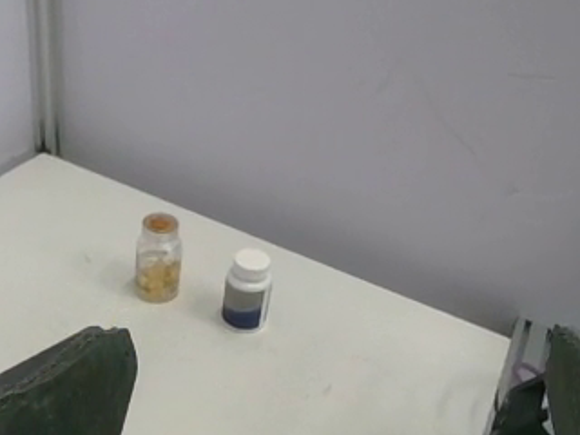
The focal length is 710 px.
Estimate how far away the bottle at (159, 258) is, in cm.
81.4
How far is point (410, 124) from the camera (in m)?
0.85
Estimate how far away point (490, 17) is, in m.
0.76
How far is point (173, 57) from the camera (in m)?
0.92
